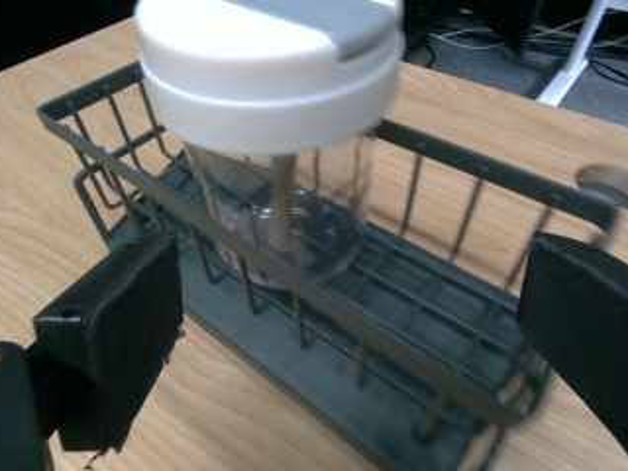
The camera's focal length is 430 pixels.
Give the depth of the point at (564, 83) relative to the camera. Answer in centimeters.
159.5 centimeters
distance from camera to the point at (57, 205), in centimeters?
30.1 centimeters
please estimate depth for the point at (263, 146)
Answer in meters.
0.144 meters
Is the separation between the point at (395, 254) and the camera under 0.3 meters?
yes
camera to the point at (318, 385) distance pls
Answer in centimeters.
19.6 centimeters
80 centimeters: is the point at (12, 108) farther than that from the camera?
no
